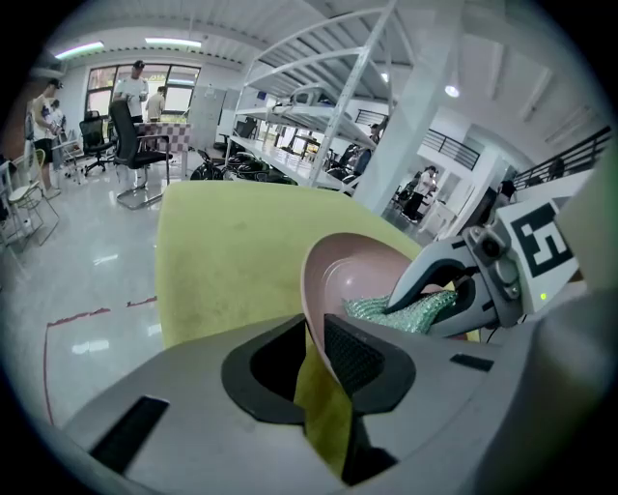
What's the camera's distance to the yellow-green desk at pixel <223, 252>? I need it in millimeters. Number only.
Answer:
158
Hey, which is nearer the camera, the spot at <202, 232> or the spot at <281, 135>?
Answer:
spot at <202, 232>
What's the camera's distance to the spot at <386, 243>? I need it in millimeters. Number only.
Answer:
373
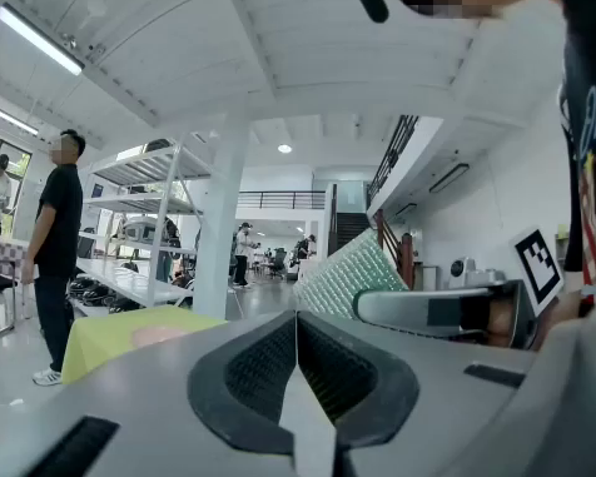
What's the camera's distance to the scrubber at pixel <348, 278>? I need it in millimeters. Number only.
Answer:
151
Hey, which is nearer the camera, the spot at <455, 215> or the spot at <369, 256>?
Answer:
spot at <369, 256>
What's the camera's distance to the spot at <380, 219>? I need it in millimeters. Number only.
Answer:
5346
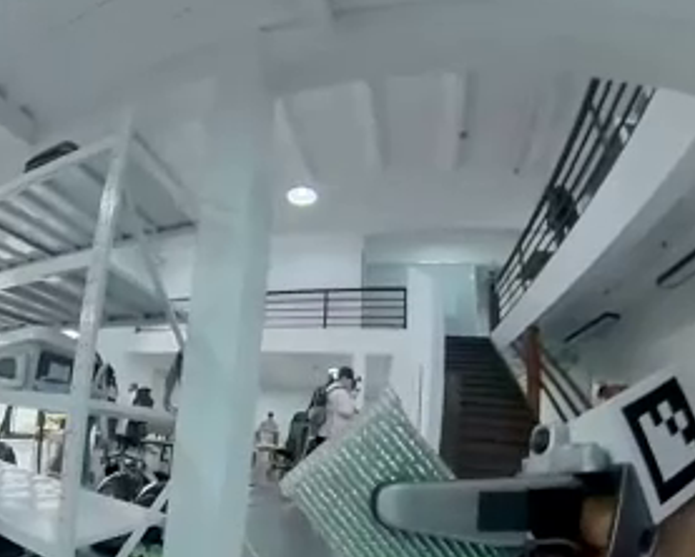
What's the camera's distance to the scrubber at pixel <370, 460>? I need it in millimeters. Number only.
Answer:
205
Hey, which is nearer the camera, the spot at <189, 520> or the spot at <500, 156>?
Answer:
spot at <189, 520>
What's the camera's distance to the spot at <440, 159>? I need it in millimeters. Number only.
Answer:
6595
